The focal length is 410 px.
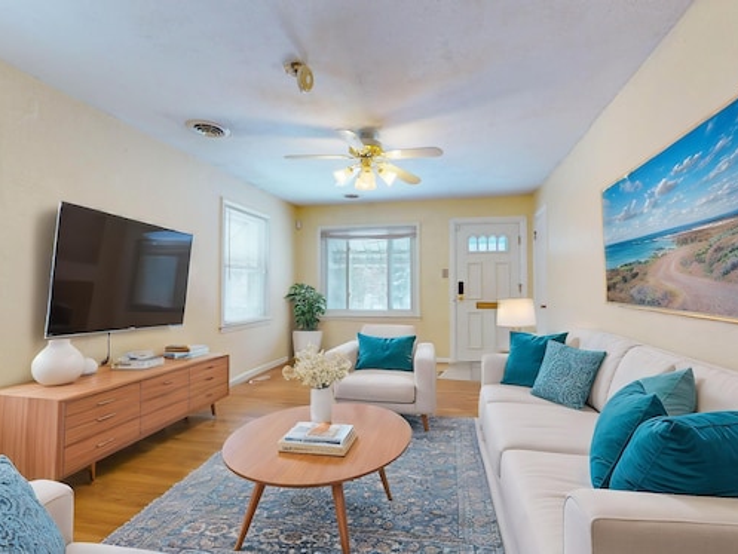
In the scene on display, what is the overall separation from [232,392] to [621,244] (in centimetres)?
378

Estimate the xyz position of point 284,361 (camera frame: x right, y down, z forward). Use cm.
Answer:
(-120, 121, 595)

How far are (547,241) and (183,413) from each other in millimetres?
4136

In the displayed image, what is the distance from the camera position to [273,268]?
5.67 meters

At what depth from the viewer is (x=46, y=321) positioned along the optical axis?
253 cm

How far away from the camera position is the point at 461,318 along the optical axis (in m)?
5.91

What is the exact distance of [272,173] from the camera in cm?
459

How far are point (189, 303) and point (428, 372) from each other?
2.36 metres

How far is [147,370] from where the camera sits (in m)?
2.95

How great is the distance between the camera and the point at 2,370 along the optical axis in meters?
2.42

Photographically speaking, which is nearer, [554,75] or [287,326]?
[554,75]

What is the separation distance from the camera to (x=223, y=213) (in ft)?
14.9

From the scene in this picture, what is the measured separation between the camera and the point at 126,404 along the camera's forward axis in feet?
8.66

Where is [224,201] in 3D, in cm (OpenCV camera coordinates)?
(-158, -83, 458)

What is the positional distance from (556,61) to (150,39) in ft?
7.28

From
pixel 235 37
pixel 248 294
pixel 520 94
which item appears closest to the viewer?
pixel 235 37

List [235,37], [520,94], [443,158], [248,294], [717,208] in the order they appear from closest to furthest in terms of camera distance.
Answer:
[717,208] < [235,37] < [520,94] < [443,158] < [248,294]

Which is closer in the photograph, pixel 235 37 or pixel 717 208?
pixel 717 208

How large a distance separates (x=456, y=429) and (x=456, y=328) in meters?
2.79

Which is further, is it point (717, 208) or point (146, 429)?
point (146, 429)

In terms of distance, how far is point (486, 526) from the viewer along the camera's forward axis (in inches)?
75.9

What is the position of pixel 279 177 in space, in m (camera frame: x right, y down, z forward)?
(-1.02, -1.14, 4.77)

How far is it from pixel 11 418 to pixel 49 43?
200 centimetres
